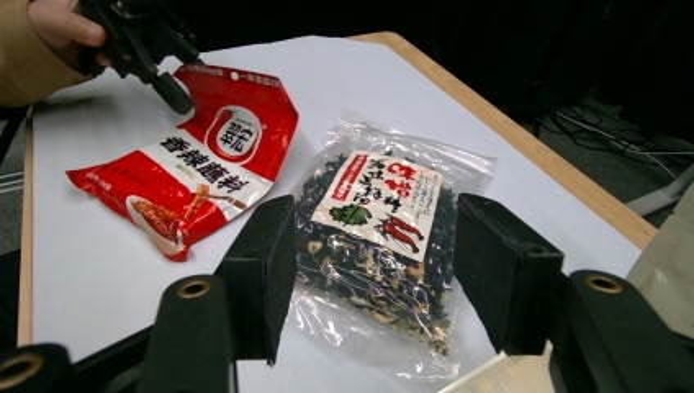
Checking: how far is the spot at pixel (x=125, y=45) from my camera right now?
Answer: The camera is separated from the spot at pixel (x=125, y=45) by 328 mm.
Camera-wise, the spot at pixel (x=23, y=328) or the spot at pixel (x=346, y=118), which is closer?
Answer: Between the spot at pixel (x=23, y=328) and the spot at pixel (x=346, y=118), the one more in the foreground is the spot at pixel (x=23, y=328).
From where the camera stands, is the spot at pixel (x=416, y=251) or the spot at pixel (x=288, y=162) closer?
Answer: Between the spot at pixel (x=416, y=251) and the spot at pixel (x=288, y=162), the one that comes first in depth is the spot at pixel (x=416, y=251).
